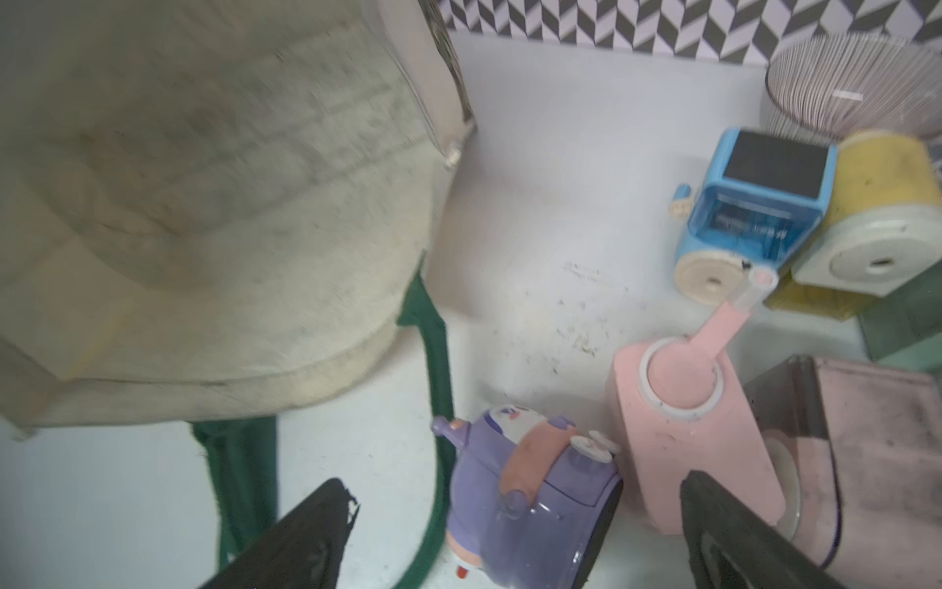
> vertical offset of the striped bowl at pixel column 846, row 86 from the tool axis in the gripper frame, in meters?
up 0.112 m
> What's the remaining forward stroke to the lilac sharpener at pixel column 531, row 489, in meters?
roughly 0.023 m
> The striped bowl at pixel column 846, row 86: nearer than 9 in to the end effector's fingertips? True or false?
false
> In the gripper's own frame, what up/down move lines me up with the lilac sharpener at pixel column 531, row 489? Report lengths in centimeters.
down 3.2 cm
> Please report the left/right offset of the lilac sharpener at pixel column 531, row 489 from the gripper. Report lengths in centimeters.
right 1.5 cm
